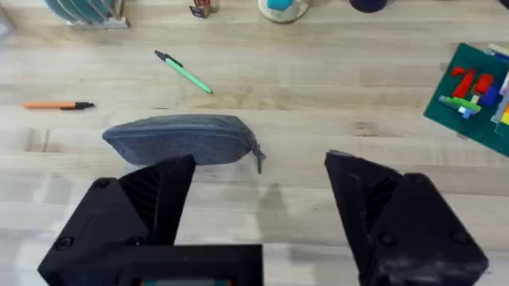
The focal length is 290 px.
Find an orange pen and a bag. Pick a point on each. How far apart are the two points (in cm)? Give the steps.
Orange pen: pixel (64, 106), depth ≈ 55.5 cm
Bag: pixel (215, 137), depth ≈ 42.9 cm
Gap across the image ≈ 31.1 cm
Depth gap = 55.5 − 42.9 = 12.6 cm
Distance = √(gap across the image² + depth gap²) = √(31.1² + 12.6²) = 33.6 cm
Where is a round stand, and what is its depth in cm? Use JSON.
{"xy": [287, 16], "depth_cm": 55.9}
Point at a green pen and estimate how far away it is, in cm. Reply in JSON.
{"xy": [165, 56], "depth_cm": 56.1}
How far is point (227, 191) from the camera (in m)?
0.49
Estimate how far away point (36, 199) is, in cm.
51.6
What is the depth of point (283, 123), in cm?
51.3
